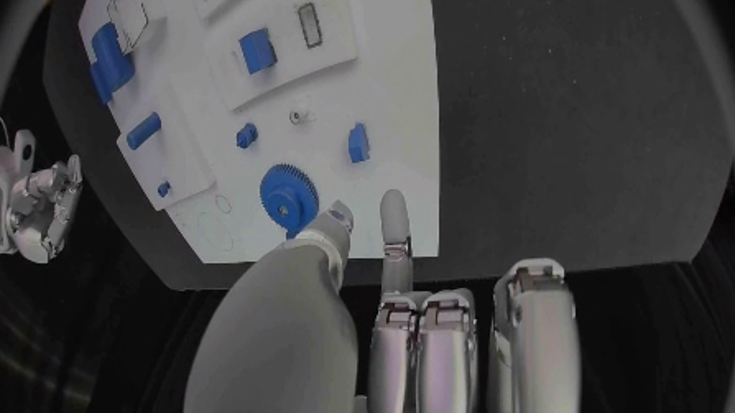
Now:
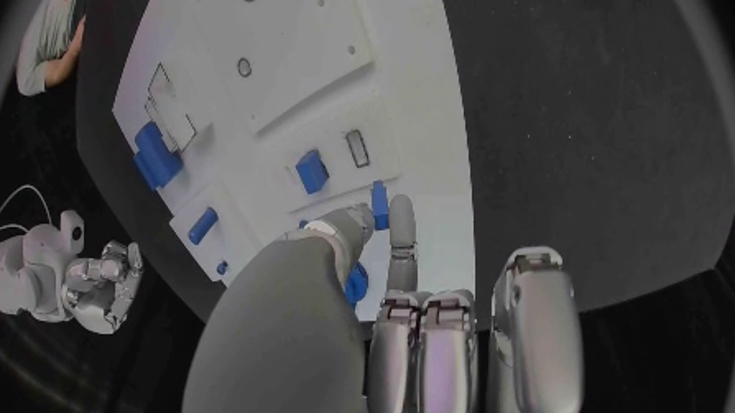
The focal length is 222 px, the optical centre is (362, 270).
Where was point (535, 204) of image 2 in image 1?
[510, 121]
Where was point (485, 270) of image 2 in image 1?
[451, 197]
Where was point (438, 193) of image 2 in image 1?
[398, 87]
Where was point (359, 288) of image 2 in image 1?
[308, 210]
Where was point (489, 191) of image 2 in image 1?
[457, 95]
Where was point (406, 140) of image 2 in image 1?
[365, 21]
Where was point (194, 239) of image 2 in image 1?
[133, 143]
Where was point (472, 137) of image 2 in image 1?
[440, 28]
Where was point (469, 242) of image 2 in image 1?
[433, 155]
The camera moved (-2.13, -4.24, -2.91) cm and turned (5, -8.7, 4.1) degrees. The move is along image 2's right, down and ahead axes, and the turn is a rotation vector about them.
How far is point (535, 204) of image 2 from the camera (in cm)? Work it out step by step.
Same point in image 1: (510, 121)
Lens distortion: too large to triangulate
Depth ≈ 14.8 cm
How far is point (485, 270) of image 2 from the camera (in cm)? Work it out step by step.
Same point in image 1: (451, 197)
Lens distortion: too large to triangulate
Depth ≈ 20.2 cm
